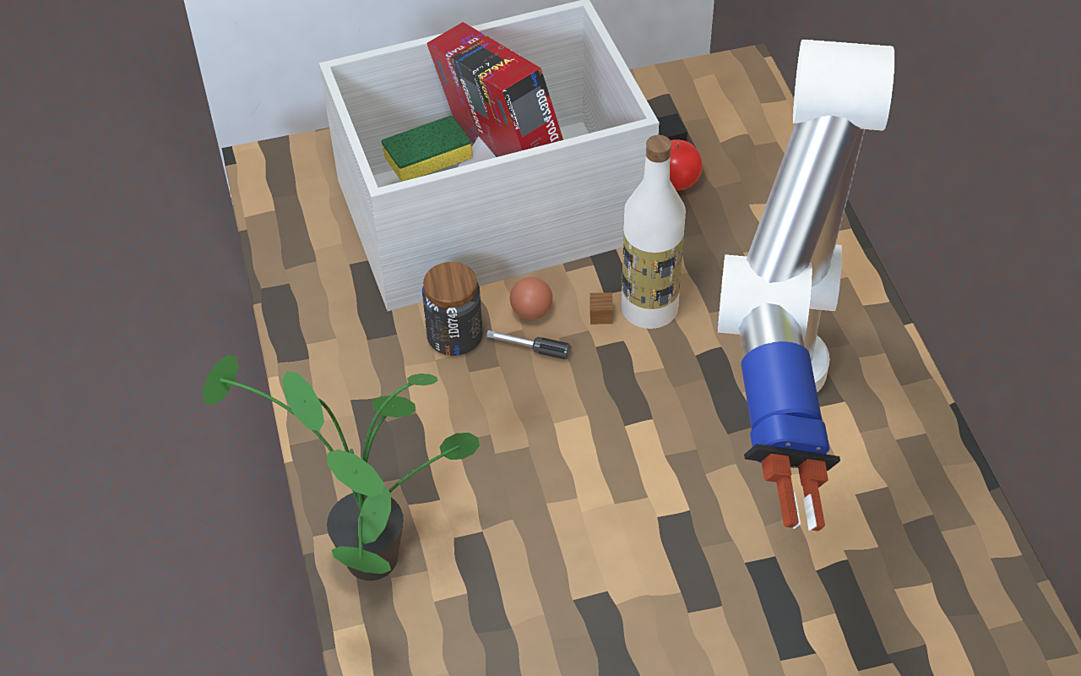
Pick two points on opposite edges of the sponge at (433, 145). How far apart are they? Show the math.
Real size ≈ 11.2 cm
Opposite edges: (388, 162), (466, 134)
Apparent size = √((466 − 388)² + (162 − 134)²) = 83 px
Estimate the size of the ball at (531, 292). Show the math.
Real size ≈ 5.5 cm
Opposite edges: (531, 276), (531, 318)
Apparent size = 318 − 276 = 42 px
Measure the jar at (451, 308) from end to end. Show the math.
Real size ≈ 12.4 cm
Opposite edges: (448, 262), (455, 355)
Apparent size = √((455 − 448)² + (355 − 262)²) = 93 px
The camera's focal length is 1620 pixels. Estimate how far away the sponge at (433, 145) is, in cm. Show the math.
Distance = focal length × real size ÷ apparent size = 1620 × 11.2 ÷ 83 = 218.6 cm
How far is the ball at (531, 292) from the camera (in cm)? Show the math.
Distance = focal length × real size ÷ apparent size = 1620 × 5.5 ÷ 42 = 212.1 cm
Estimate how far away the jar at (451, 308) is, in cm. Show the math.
Distance = focal length × real size ÷ apparent size = 1620 × 12.4 ÷ 93 = 216.0 cm
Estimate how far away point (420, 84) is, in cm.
222.1
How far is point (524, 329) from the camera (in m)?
2.141
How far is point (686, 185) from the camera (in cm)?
226.5
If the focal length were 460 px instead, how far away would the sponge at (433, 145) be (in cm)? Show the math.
Distance = focal length × real size ÷ apparent size = 460 × 11.2 ÷ 83 = 62.1 cm
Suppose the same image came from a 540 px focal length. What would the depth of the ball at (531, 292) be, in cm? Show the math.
Distance = focal length × real size ÷ apparent size = 540 × 5.5 ÷ 42 = 70.7 cm
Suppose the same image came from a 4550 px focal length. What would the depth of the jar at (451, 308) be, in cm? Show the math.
Distance = focal length × real size ÷ apparent size = 4550 × 12.4 ÷ 93 = 606.7 cm
